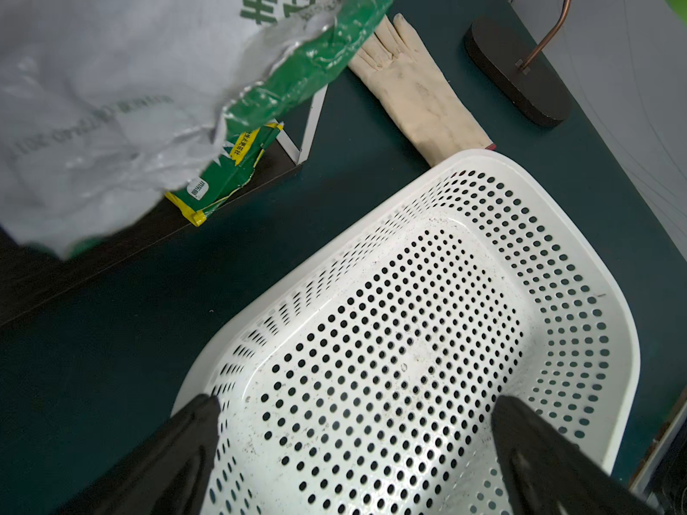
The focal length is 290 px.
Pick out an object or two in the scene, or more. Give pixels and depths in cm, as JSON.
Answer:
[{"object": "small green packet", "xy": [224, 179], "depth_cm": 22.9}, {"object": "perforated basket", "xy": [596, 312], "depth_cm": 26.7}]

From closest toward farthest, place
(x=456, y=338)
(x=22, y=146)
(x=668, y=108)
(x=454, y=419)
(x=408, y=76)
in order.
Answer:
1. (x=22, y=146)
2. (x=454, y=419)
3. (x=456, y=338)
4. (x=408, y=76)
5. (x=668, y=108)

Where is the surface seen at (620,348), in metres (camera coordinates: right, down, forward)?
(0.243, 0.075, 0.243)

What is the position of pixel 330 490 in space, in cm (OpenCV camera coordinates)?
(-0.9, 16.4, 22.1)

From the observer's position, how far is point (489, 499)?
0.760ft

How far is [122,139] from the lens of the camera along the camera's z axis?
0.07m

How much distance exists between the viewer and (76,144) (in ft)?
0.22

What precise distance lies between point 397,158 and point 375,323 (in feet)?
0.61

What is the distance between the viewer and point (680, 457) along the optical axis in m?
0.32

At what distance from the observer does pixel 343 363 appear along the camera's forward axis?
0.819 ft

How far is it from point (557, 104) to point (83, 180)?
60.6cm

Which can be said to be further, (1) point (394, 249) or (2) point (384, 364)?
(1) point (394, 249)

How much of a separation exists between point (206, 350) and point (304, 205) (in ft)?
0.54

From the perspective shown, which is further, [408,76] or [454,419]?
[408,76]

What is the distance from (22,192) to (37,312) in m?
0.20

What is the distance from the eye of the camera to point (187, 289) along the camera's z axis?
237mm

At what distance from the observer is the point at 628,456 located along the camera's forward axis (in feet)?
1.02

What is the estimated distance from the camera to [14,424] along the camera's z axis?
0.19 metres
